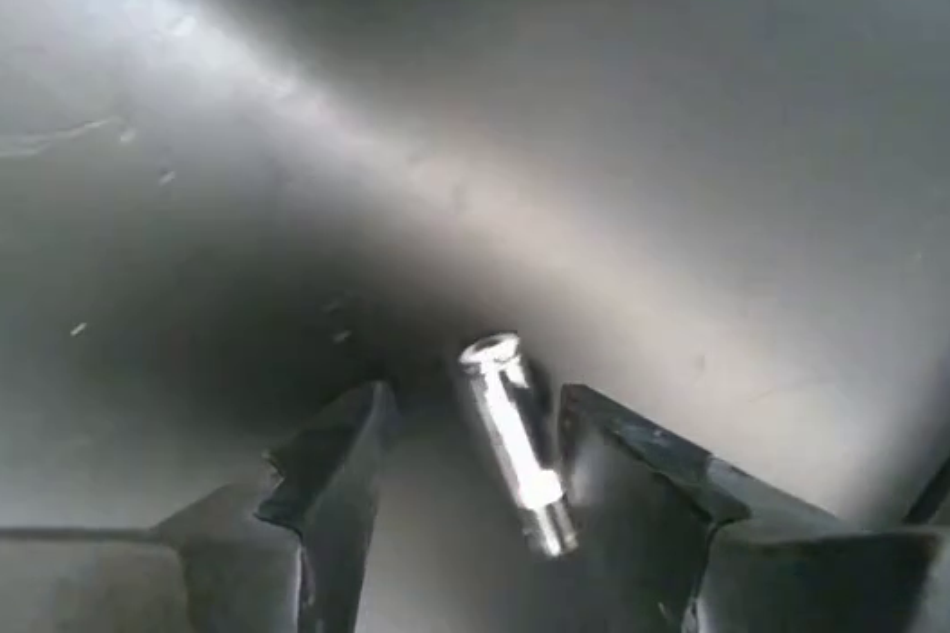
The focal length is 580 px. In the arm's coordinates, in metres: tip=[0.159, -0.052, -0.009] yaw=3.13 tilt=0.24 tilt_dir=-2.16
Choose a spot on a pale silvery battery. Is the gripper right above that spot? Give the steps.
Pale silvery battery: pixel (511, 440)
Spot straight below the gripper: (461, 410)
Gap right in the image ~ 0.009 m
Gap up in the image ~ -0.005 m
Image right, in the arm's axes = (cos(yaw), sin(yaw)) = (cos(3.13), sin(3.13)) = (-1.000, 0.012)
Image up, in the arm's axes = (-sin(yaw), cos(yaw)) = (-0.012, -1.000)
Move = gap right * image right + gap up * image up = 0.009 * (-1.000, 0.012) + (-0.005) * (-0.012, -1.000) = (-0.009, 0.005) m
Goal = tip + move = (0.159, -0.052) + (-0.009, 0.005) = (0.150, -0.047) m
Distance to move = sqrt((-0.009)**2 + 0.005**2) = 0.010 m
Lined up (within 0.02 m)? 0.010 < 0.02, so yes
